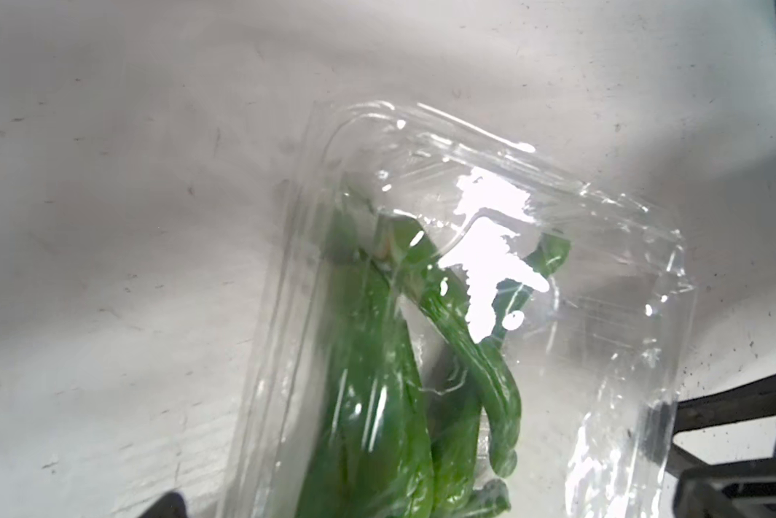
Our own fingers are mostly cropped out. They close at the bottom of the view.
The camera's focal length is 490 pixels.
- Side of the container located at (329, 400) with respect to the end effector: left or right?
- left
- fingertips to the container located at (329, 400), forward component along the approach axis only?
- 2.1 inches
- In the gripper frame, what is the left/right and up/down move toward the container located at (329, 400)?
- left: 1.2 inches, then down: 1.0 inches
